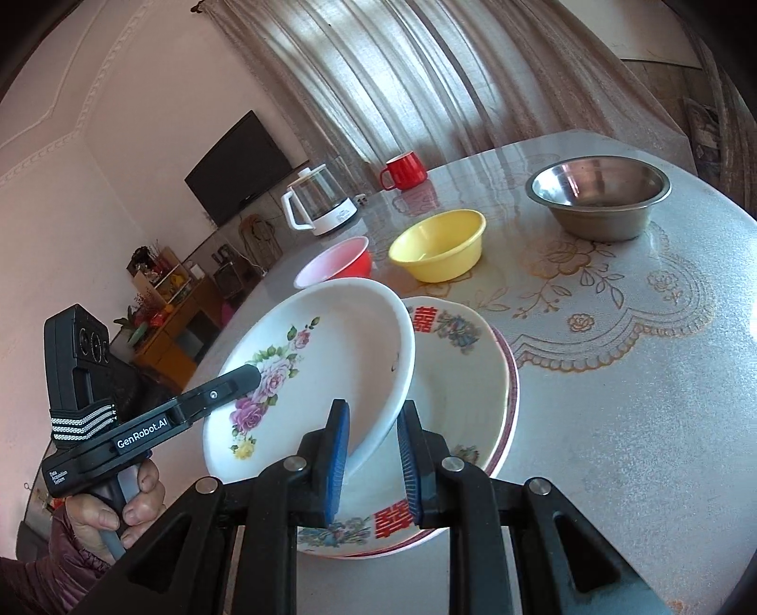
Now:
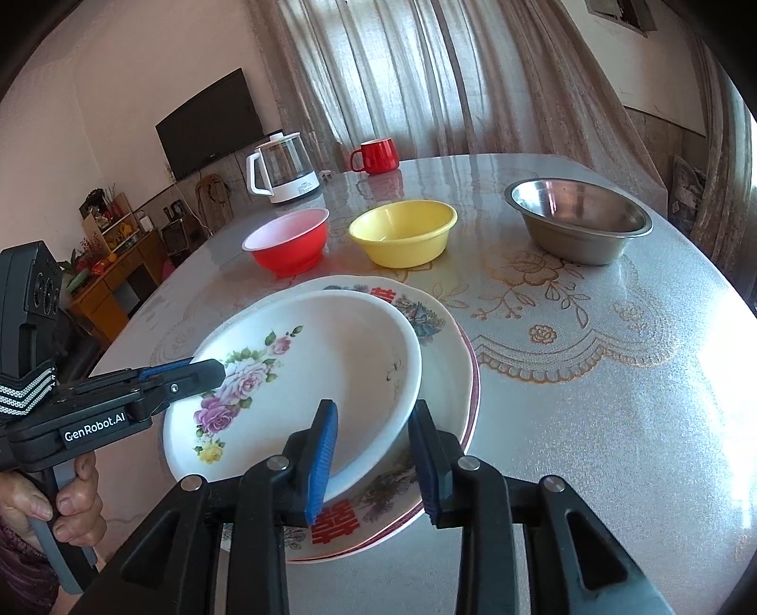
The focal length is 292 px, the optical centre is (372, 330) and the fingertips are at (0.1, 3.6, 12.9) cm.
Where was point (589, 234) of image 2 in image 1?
[611, 212]
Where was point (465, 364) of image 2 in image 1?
[501, 367]
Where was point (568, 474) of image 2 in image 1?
[612, 458]
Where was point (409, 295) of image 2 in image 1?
[449, 309]
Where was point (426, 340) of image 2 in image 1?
[468, 350]
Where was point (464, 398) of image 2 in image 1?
[501, 398]
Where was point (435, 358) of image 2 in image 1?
[477, 365]
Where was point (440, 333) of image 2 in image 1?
[478, 341]
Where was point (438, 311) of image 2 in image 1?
[474, 320]
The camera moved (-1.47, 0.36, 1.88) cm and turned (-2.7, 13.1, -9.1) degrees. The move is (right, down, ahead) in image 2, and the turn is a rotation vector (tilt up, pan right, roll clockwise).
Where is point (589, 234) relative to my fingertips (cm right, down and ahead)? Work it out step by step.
Same point in image 1: (611, 212)
Lens distortion: too large to triangulate
Depth by eye ≈ 18.8 cm
Right of the camera ≈ 18.7 cm
Down from the camera ≈ -8.3 cm
From the fingertips = (right, down, depth) - fingertips = (18.7, -8.3, 18.8) - (0.1, 3.6, 12.9) = (18.6, -11.9, 5.9) cm
Would closing now pinch that exact spot? no
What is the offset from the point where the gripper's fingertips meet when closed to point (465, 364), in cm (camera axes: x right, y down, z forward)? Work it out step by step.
Same point in image 1: (501, 367)
Lens distortion: too large to triangulate
Depth by eye ≈ 13.9 cm
Right of the camera ≈ 4.7 cm
Down from the camera ≈ 1.7 cm
From the fingertips = (right, down, depth) - fingertips = (4.7, 1.7, 13.9) - (0.1, 3.6, 12.9) = (4.6, -1.9, 1.0) cm
Would closing now pinch that exact spot? maybe
